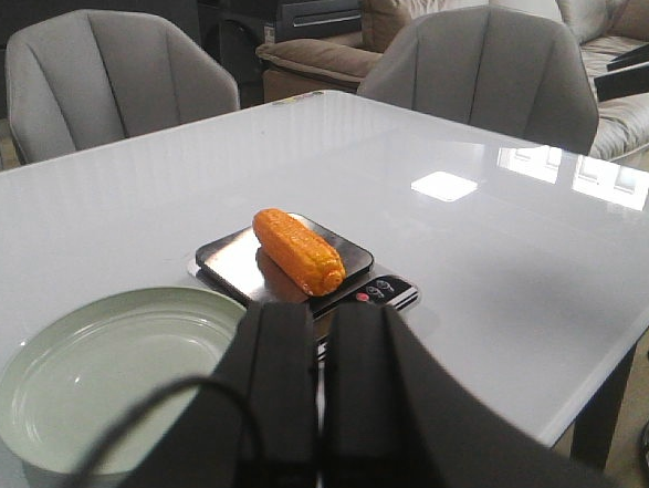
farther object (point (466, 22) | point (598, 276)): Point (466, 22)
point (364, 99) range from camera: 44.6 inches
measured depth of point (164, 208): 28.0 inches
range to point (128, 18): 46.9 inches
